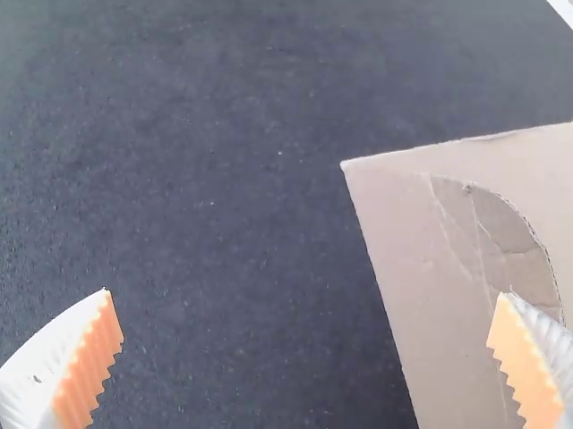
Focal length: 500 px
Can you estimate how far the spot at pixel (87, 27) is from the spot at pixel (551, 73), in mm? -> Roughly 493 mm.
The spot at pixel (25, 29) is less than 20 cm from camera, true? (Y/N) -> N
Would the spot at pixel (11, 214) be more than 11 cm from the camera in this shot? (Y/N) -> Y
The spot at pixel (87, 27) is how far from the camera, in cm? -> It's roughly 34.8 cm from the lens.
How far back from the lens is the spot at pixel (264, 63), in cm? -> I'd say 37.0 cm.
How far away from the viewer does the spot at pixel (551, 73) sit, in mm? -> It's 487 mm away.
